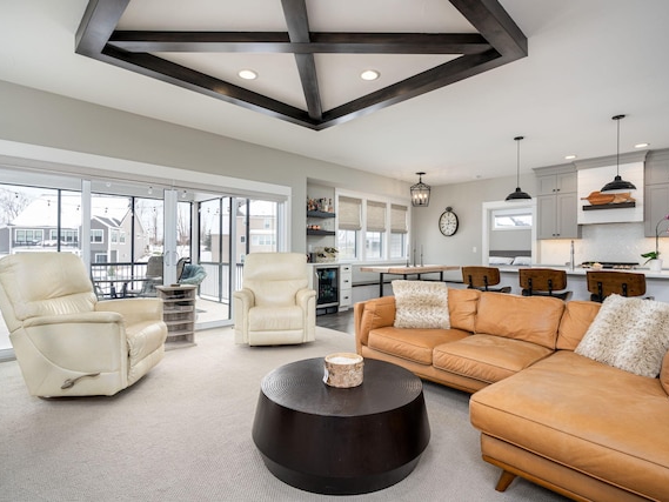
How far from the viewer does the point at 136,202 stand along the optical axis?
15.2 ft

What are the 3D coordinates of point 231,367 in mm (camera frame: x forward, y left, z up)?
(3424, 965, -1091)

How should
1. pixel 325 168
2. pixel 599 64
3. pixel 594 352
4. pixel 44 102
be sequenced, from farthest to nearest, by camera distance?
pixel 325 168, pixel 44 102, pixel 599 64, pixel 594 352

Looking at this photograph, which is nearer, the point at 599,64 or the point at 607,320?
the point at 607,320

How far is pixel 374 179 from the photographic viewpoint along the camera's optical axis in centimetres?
737

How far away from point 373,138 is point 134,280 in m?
3.64

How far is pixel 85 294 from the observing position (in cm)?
334

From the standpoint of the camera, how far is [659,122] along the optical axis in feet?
13.8

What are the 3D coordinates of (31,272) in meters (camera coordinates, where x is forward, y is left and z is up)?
(2.90, 2.36, -0.16)

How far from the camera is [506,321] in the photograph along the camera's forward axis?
288 centimetres

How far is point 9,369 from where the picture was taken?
3.38 meters

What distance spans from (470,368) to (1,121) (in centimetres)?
464

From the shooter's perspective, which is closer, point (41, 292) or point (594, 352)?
point (594, 352)

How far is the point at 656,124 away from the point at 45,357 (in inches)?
257

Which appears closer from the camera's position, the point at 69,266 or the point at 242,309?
the point at 69,266

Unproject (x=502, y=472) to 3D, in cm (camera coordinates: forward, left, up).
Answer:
(172, -81, -106)

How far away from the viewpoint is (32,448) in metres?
2.05

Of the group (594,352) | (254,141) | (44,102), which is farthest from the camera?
(254,141)

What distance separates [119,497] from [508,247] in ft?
24.0

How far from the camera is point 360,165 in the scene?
663 centimetres

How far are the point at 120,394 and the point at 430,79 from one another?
358 centimetres

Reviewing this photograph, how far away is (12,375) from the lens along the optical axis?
10.5 feet

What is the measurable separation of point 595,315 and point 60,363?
3775 millimetres
